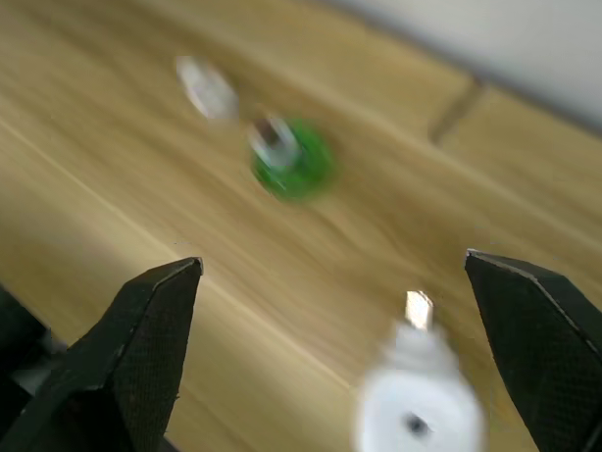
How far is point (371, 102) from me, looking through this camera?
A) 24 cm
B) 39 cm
A

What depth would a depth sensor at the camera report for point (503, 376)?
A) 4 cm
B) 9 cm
B

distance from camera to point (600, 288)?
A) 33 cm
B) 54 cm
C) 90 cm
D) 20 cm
D

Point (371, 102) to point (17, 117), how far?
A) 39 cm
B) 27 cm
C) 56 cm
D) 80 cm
B

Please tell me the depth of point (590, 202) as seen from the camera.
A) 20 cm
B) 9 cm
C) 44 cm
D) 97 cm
A

